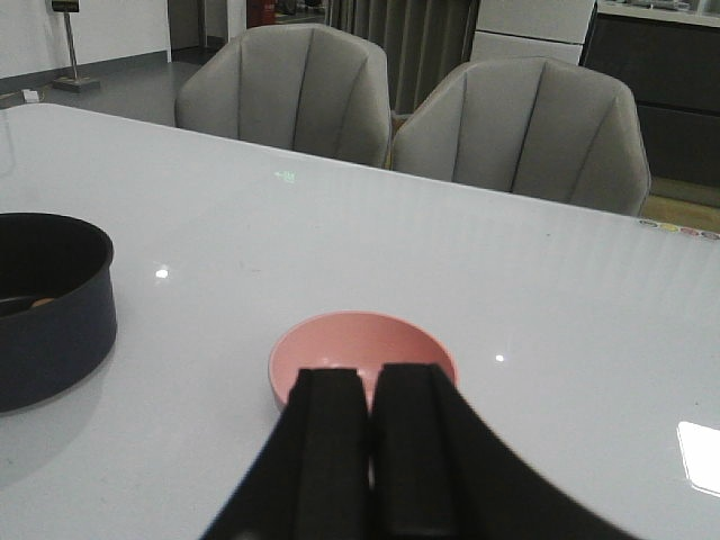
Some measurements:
### I need to know which is nearer the camera, the spot at pixel (510, 77) or the spot at pixel (204, 252).
the spot at pixel (204, 252)

### What depth would a depth sensor at the camera report for the spot at pixel (332, 134)? Report lengths in cm.
121.2 cm

### Determine whether the spot at pixel (675, 506) or the spot at pixel (401, 158) is closer to the camera.
the spot at pixel (675, 506)

### Assess if the spot at pixel (240, 405) is at a larger distance from the camera than the spot at pixel (290, 50). Yes or no?
no

### Not the pixel distance, the real one: how far is the spot at pixel (240, 405) from the spot at pixel (332, 134)? Report lengths in cm.
87.2 cm

### What's the as-the-crow-flies distance from the spot at pixel (510, 77) to the spot at pixel (290, 50)? Report lengths in cm.
47.7 cm

